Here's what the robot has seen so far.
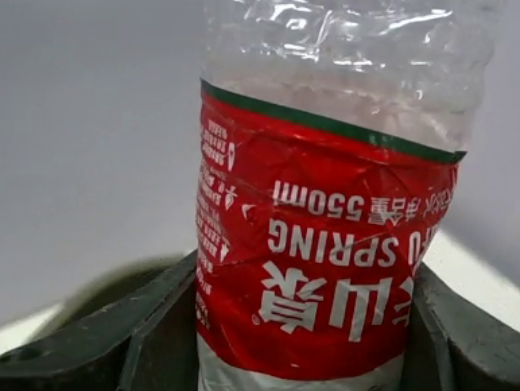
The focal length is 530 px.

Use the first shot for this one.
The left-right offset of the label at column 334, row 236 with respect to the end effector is 0.8 cm right.
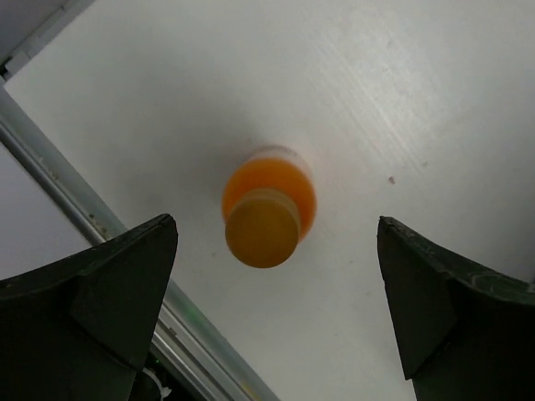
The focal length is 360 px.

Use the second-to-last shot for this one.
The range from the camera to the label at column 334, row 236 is 10.1 cm.
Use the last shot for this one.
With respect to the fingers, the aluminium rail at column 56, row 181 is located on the left.
